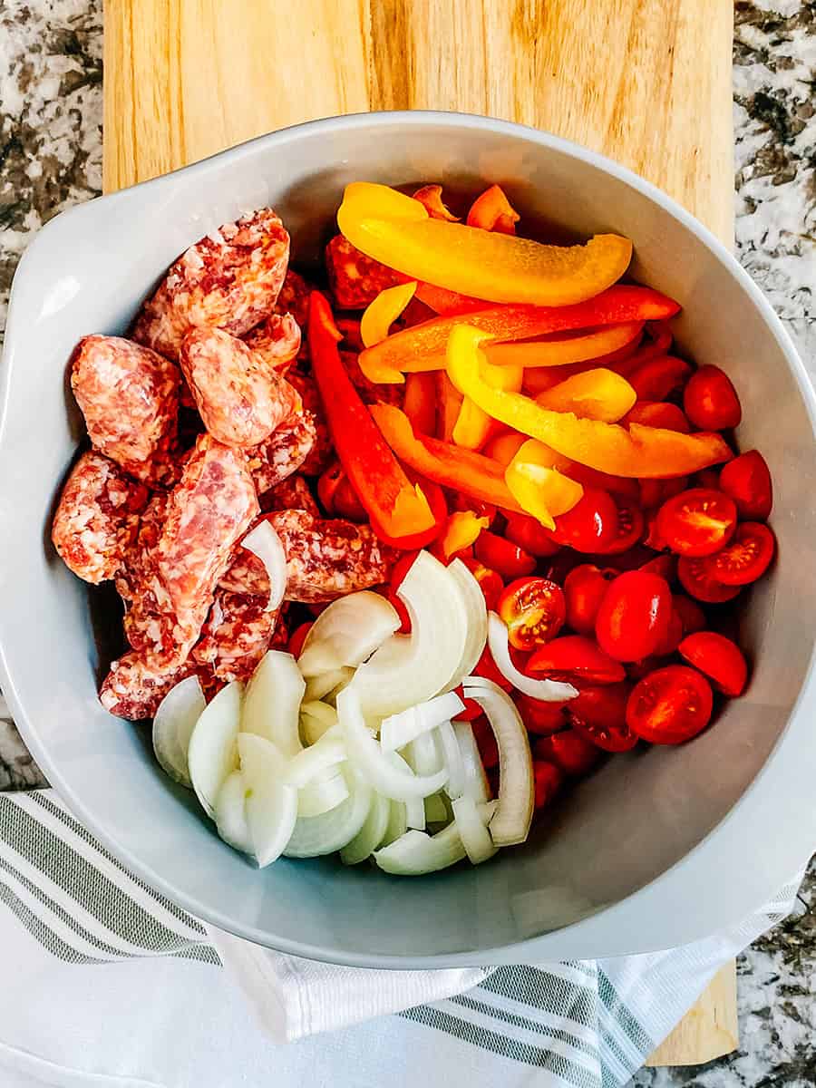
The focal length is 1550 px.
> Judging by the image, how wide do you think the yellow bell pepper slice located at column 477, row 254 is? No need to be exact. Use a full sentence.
The yellow bell pepper slice located at column 477, row 254 measures 19 millimeters across.
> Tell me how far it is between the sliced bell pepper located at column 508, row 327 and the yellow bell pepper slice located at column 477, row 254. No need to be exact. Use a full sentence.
The Euclidean distance from the sliced bell pepper located at column 508, row 327 to the yellow bell pepper slice located at column 477, row 254 measures 24 millimeters.
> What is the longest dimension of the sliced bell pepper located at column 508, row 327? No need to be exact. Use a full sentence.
Judging from the image, the sliced bell pepper located at column 508, row 327 is about 95 millimeters long.
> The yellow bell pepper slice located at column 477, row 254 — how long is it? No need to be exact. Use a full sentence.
The actual length of the yellow bell pepper slice located at column 477, row 254 is close to 83 millimeters.
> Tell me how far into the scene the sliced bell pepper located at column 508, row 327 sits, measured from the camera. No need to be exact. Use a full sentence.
In camera coordinates, the sliced bell pepper located at column 508, row 327 has a depth of 463 millimeters.
